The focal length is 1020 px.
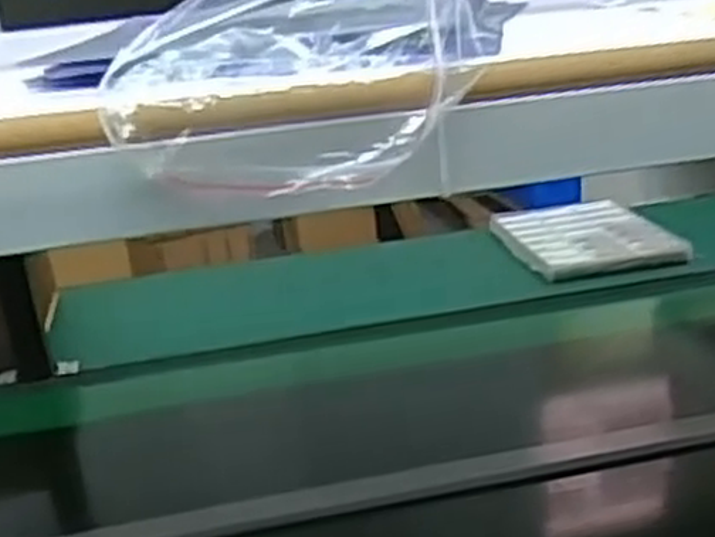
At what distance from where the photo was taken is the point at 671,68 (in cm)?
49.0

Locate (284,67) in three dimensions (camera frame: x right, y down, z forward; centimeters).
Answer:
(-3.2, -9.0, 47.2)

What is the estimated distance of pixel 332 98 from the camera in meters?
0.460

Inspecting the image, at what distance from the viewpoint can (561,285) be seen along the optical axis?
154.4cm

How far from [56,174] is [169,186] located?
0.155 ft

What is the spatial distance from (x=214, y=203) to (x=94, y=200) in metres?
0.052

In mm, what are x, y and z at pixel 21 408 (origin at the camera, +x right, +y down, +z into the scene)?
(-458, 194, 1414)

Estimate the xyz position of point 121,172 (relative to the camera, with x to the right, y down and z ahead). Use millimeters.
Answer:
(-100, -41, 448)

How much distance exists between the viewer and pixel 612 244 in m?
1.638

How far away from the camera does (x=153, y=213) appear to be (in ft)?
1.516

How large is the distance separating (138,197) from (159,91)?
4.8 cm

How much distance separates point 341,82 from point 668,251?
48.09 inches

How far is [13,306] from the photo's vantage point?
1358 millimetres

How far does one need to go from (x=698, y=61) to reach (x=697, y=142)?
5.8 centimetres

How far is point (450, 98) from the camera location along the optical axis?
0.458 metres

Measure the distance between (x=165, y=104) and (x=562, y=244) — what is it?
131.5cm

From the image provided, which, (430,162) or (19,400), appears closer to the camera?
(430,162)

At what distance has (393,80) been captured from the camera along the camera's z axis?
18.10 inches

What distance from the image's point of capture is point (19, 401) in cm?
141.2
